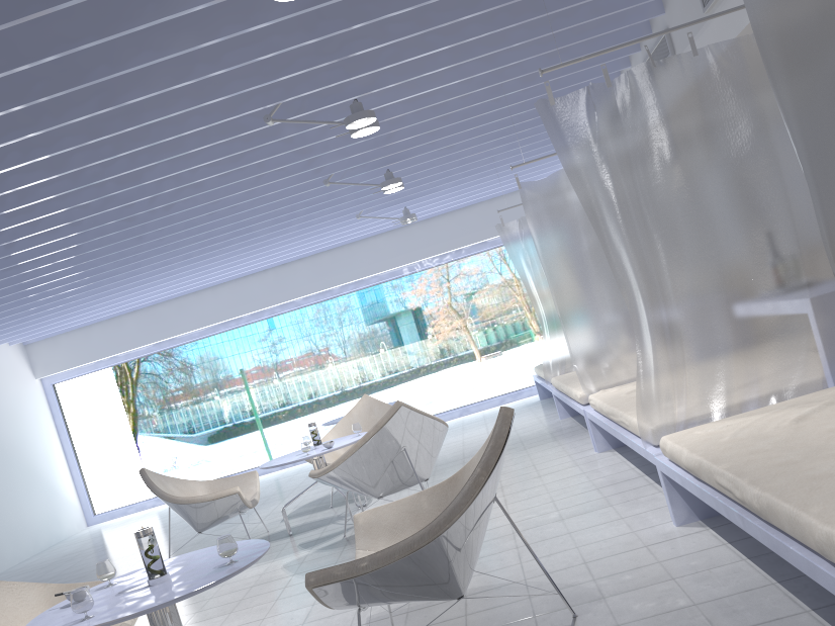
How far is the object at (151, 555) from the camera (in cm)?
297.3
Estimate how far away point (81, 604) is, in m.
2.691
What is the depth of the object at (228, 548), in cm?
292.3
